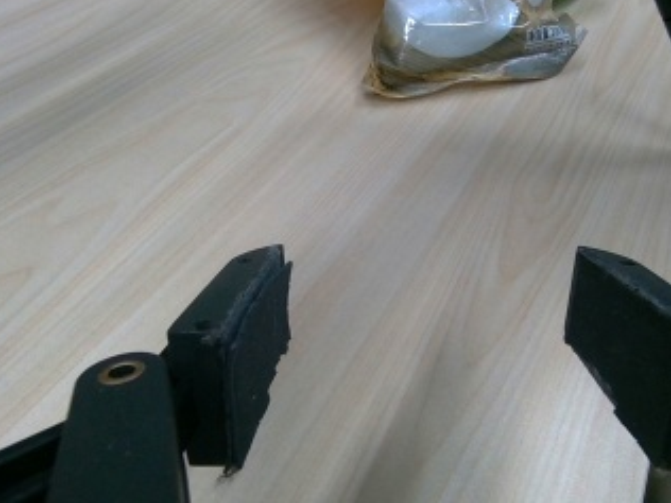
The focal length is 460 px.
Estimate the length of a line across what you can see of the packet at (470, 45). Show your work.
Real size: about 12.6 cm
Endpoints: (374, 45), (578, 45)
Apparent size = 578 - 374 = 204 px
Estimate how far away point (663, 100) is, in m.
0.281
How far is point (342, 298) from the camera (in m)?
0.187
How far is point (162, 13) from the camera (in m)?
0.300
